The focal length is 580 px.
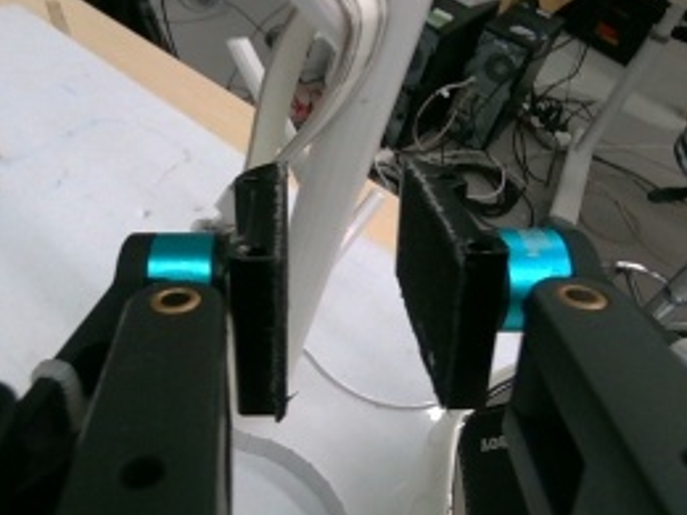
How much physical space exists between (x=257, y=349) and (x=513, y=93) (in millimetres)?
1662

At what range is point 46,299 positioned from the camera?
28.5 centimetres

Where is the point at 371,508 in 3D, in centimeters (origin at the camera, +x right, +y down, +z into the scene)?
(1.1, 10.4, 24.3)

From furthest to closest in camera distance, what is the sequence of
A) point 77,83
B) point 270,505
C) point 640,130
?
point 640,130 > point 77,83 > point 270,505

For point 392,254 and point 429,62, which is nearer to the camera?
point 392,254

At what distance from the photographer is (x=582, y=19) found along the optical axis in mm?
2561

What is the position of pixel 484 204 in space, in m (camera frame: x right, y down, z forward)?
(0.363, -0.138, 1.522)

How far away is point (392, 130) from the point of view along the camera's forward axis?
61.20 inches

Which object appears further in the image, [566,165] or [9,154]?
[566,165]

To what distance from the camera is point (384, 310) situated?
1.108ft

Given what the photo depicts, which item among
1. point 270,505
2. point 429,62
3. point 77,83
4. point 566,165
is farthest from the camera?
point 566,165

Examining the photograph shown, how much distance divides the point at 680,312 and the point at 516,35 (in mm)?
790

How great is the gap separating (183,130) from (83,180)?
8.8 cm

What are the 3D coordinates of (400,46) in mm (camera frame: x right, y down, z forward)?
(14, -55, 148)

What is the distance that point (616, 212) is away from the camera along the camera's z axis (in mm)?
1663

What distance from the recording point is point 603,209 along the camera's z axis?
1.660m

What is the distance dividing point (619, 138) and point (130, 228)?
6.457 ft

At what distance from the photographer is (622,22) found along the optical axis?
2.446 metres

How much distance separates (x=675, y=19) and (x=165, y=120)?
144.5 centimetres

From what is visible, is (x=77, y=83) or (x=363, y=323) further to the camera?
(x=77, y=83)

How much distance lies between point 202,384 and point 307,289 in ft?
0.516

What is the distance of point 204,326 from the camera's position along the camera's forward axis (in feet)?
0.221

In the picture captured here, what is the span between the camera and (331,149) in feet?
0.557
